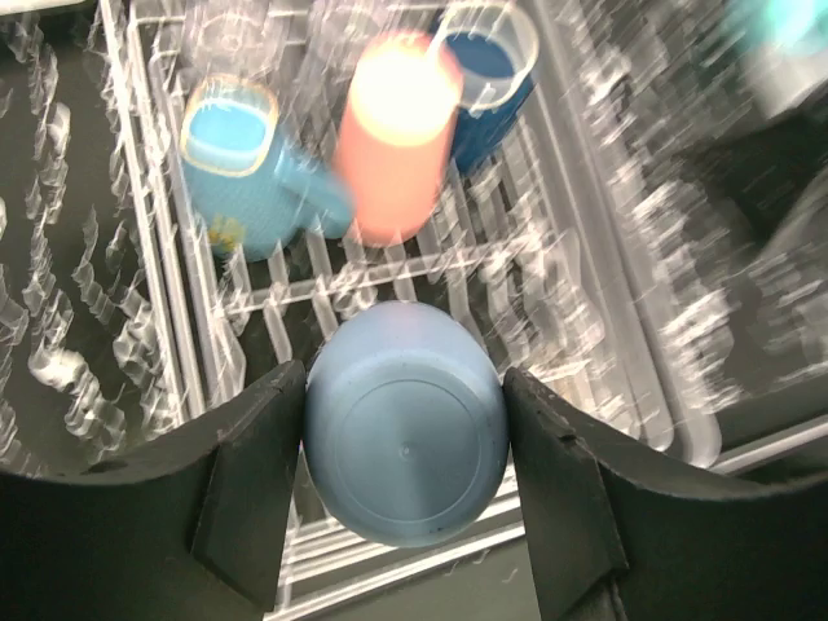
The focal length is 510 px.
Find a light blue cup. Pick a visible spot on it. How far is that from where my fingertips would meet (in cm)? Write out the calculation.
Where the fingertips would meet: pixel (409, 380), depth ≈ 14.9 cm
Light blue cup: pixel (406, 430), depth ≈ 12.5 cm
Ahead = object depth - fingertip depth = 12.5 - 14.9 = -2.4 cm
Right of the fingertips ≈ 0.0 cm
Down from the fingertips ≈ 0.9 cm
Total distance = sqrt(ahead^2 + right^2 + down^2) = sqrt((-2.4)^2 + 0.0^2 + 0.9^2) = 2.6 cm
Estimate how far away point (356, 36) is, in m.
0.346
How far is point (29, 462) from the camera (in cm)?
34.1
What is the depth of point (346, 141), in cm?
30.7
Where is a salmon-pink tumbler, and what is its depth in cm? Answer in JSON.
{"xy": [406, 87], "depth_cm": 29.1}
